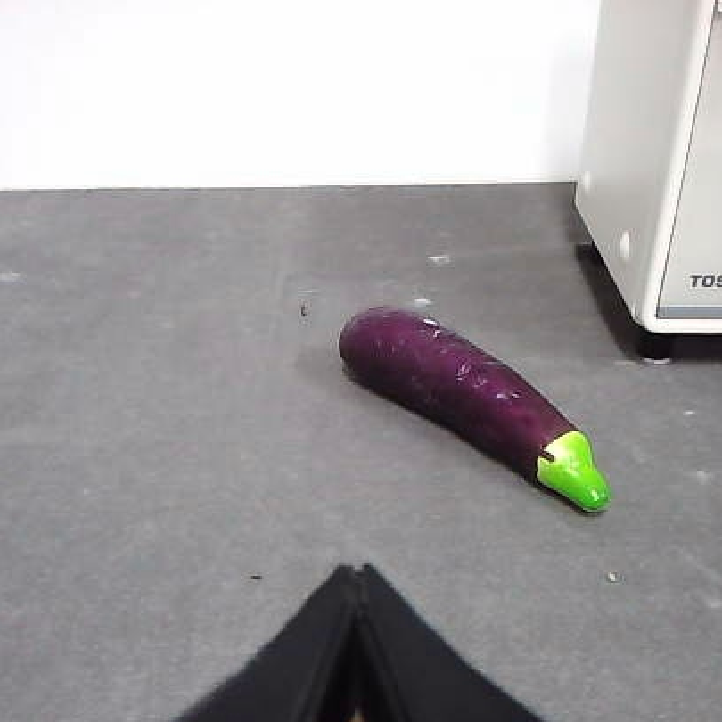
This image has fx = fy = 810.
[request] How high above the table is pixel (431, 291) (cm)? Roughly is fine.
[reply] 0 cm
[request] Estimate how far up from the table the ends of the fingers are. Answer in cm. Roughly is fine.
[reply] 12 cm
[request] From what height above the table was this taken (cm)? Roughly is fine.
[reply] 21 cm
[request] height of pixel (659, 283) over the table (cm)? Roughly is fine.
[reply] 5 cm
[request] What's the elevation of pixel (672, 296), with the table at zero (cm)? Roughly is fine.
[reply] 4 cm
